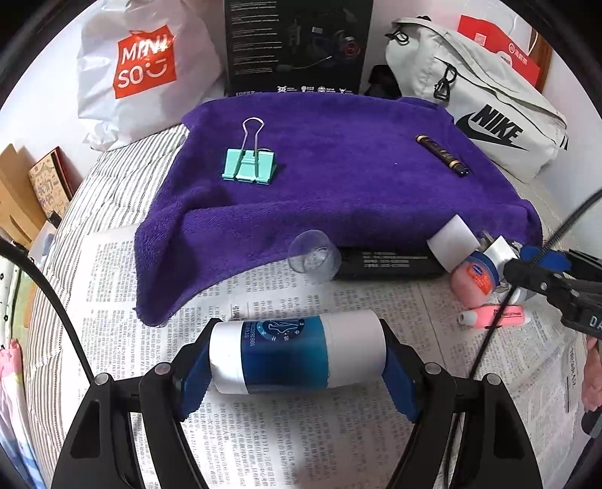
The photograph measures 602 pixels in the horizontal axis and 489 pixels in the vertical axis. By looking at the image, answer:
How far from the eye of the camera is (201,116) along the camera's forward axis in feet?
0.643

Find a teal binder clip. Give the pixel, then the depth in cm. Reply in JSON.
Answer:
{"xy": [250, 165], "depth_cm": 17.5}

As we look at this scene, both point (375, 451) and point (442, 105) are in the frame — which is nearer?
point (375, 451)

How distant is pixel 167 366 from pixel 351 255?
115 mm

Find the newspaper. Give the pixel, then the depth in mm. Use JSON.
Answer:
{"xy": [301, 432], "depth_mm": 94}

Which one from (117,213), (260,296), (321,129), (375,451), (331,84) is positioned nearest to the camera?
(375,451)

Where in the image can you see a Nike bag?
(481,105)

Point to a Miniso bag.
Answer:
[143, 67]

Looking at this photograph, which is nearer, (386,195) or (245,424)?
(245,424)

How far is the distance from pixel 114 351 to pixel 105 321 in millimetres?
24

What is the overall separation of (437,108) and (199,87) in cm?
34.3

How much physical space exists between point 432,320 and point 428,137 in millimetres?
241

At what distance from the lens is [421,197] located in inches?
7.15

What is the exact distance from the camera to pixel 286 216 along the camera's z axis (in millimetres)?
124

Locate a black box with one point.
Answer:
[297,44]

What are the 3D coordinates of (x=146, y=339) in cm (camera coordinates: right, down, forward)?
(-9.4, 4.9, 11.6)

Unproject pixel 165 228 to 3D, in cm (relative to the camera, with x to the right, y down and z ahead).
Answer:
(-7.0, -1.8, 10.8)

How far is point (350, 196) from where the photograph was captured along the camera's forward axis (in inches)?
6.93

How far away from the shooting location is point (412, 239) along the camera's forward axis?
143 mm

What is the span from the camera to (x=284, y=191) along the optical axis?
176 mm

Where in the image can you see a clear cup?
[314, 255]

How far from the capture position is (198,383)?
0.074 m

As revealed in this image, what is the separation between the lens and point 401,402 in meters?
0.067
